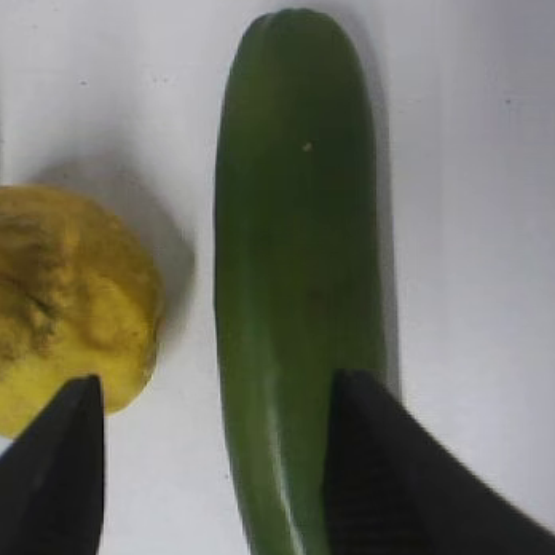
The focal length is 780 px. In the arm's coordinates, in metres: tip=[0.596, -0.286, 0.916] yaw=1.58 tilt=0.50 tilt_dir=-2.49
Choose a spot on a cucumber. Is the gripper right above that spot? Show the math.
Cucumber: pixel (294, 308)
Where the gripper would land: (305, 352)
Gap right in the picture ≈ -0.003 m
Gap up in the picture ≈ 0.011 m
Picture right, in the arm's axes = (cos(yaw), sin(yaw)) = (cos(1.58), sin(1.58)) = (-0.009, 1.000)
Picture up, in the arm's axes = (-sin(yaw), cos(yaw)) = (-1.000, -0.009)
Move = gap right * picture right + gap up * picture up = -0.003 * (-0.009, 1.000) + 0.011 * (-1.000, -0.009) = (-0.011, -0.003) m
New position = tip + move = (0.596, -0.286) + (-0.011, -0.003) = (0.585, -0.289) m
Length of the move = sqrt((-0.011)^2 + (-0.003)^2) = 0.011 m
Lined up (within 0.02 m)? 0.011 < 0.02, so yes
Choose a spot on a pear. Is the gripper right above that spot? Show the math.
Pear: pixel (32, 308)
Where the gripper would land: (305, 352)
Gap right in the picture ≈ -0.066 m
Gap up in the picture ≈ 0.012 m
Picture right, in the arm's axes = (cos(yaw), sin(yaw)) = (cos(1.58), sin(1.58)) = (-0.009, 1.000)
Picture up, in the arm's axes = (-sin(yaw), cos(yaw)) = (-1.000, -0.009)
Move = gap right * picture right + gap up * picture up = -0.066 * (-0.009, 1.000) + 0.012 * (-1.000, -0.009) = (-0.011, -0.066) m
New position = tip + move = (0.596, -0.286) + (-0.011, -0.066) = (0.585, -0.352) m
Length of the move = sqrt((-0.011)^2 + (-0.066)^2) = 0.067 m
Lined up (within 0.02 m)? 0.067 >= 0.02, so no
